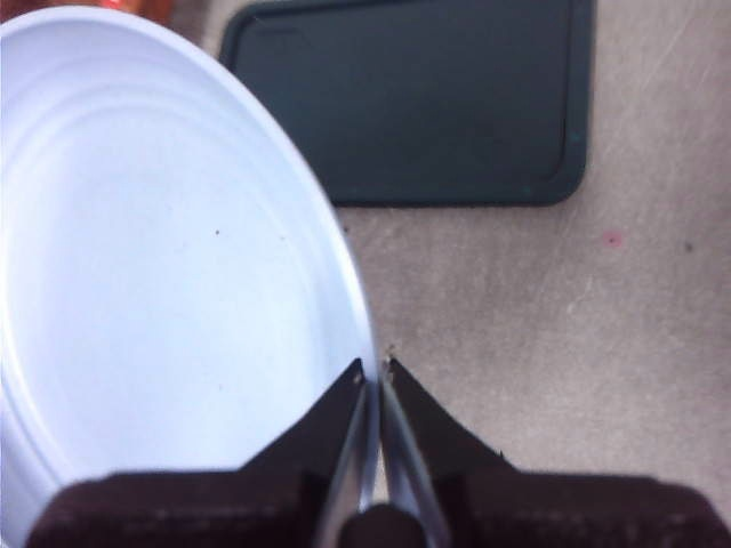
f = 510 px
- distance from camera to the blue plate at (150, 252): 17.1 centimeters
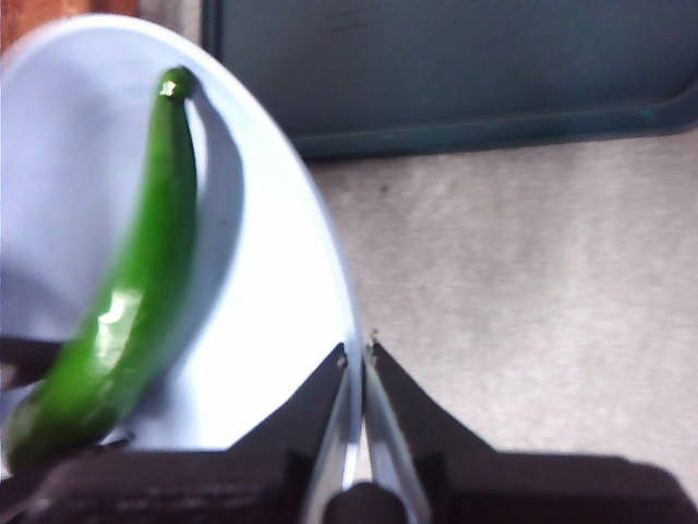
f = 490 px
- distance from camera to the spot at pixel (418, 419): 8.9 centimeters
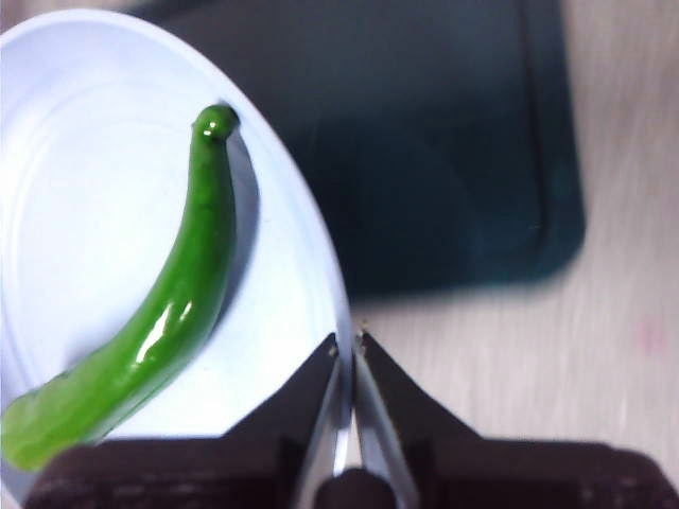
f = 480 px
- distance from camera to the pepper at (170, 314): 14.5 centimeters
